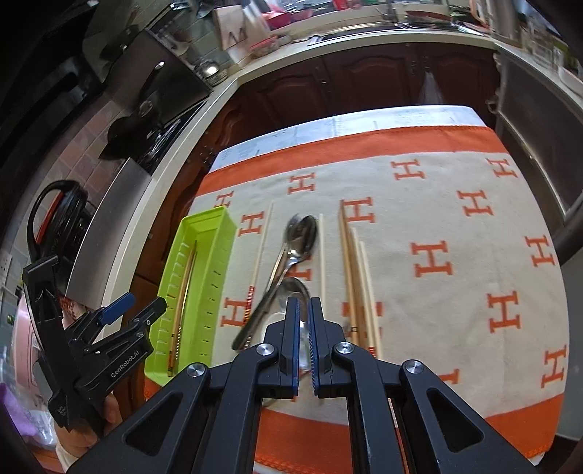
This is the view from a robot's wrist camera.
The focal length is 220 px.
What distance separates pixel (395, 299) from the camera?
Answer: 0.230 m
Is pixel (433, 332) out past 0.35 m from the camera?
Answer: no
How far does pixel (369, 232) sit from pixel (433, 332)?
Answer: 0.148 m
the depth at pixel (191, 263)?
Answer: 0.381 m
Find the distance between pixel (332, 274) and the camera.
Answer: 0.274 m
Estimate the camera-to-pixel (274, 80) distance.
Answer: 0.709 m
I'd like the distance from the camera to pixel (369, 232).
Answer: 0.280 m
